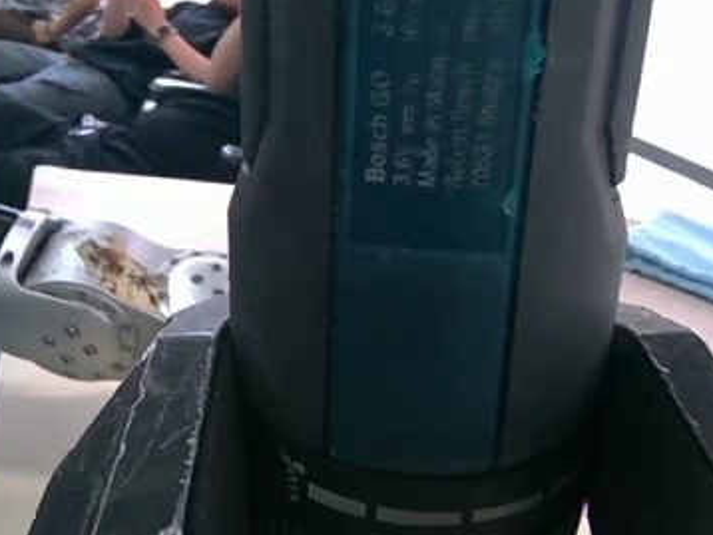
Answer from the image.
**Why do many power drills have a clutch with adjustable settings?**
It limits the torque so that screws are not overdriven or stripped.

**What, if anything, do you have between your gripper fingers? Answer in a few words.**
A Bosch GO electric screwdriver

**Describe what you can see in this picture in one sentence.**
A dark grey and teal Bosch power tool is held upright between two worn black gripper fingers, with a pale table, a metallic jointed mechanism, a light blue cloth and seated people behind it.

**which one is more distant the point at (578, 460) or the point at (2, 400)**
the point at (2, 400)

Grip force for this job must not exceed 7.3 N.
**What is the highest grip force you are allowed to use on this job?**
The highest grip force I am allowed to use is 7.3 N.

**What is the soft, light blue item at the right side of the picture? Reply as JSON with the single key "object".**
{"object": "cloth"}

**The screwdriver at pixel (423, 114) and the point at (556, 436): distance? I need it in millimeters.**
34 mm

